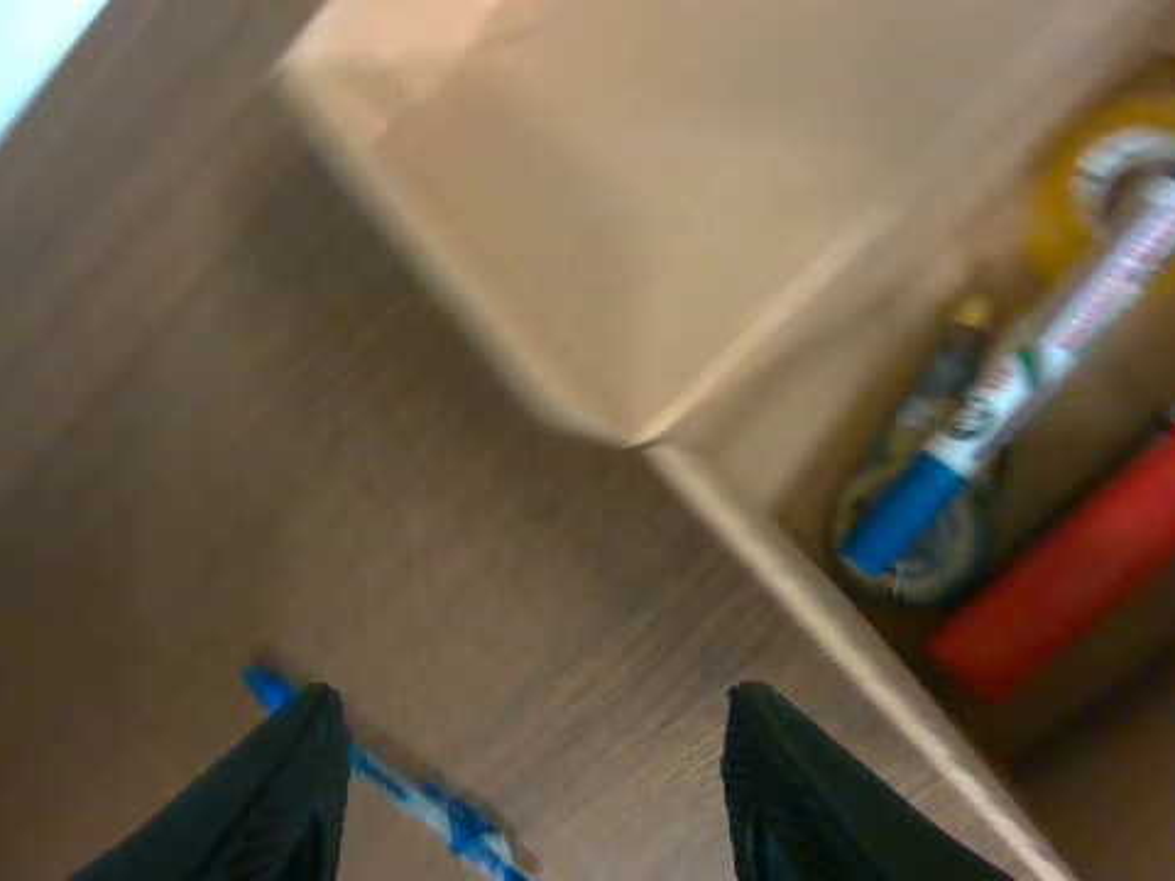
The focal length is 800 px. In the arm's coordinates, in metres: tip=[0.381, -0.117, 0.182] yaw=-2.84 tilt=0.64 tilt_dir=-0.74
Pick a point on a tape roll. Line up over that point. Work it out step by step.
Tape roll: at (1156, 130)
Spot straight below the gripper: (735, 586)
Error right in the image ~ 0.122 m
Error up in the image ~ 0.134 m
Image right, in the arm's axes = (cos(yaw), sin(yaw)) = (cos(-2.84), sin(-2.84)) = (-0.955, -0.297)
Image up, in the arm's axes = (-sin(yaw), cos(yaw)) = (0.297, -0.955)
Move = error right * image right + error up * image up = 0.122 * (-0.955, -0.297) + 0.134 * (0.297, -0.955) = (-0.077, -0.164) m
Target = tip + move = (0.381, -0.117) + (-0.077, -0.164) = (0.304, -0.281) m
Distance to move = sqrt((-0.077)**2 + (-0.164)**2) = 0.181 m
Lined up before the move (within 0.02 m)? 0.181 >= 0.02, so no
